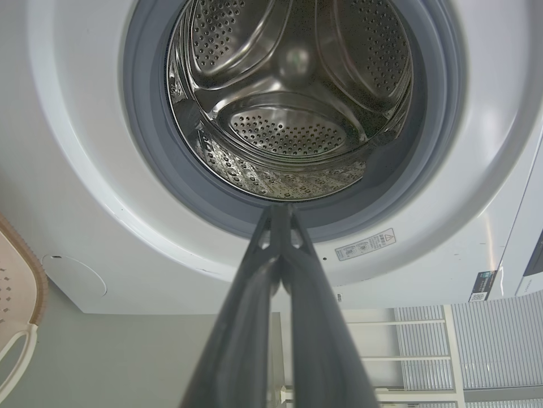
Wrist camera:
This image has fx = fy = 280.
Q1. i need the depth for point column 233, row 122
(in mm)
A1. around 711 millimeters

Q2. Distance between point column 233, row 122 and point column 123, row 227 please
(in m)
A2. around 0.418 meters

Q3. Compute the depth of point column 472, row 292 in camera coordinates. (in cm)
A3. around 38.1 centimeters

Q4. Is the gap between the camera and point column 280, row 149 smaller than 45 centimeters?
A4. nope

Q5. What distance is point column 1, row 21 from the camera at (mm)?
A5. around 248 millimeters

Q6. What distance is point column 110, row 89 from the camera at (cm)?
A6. around 29.6 centimeters

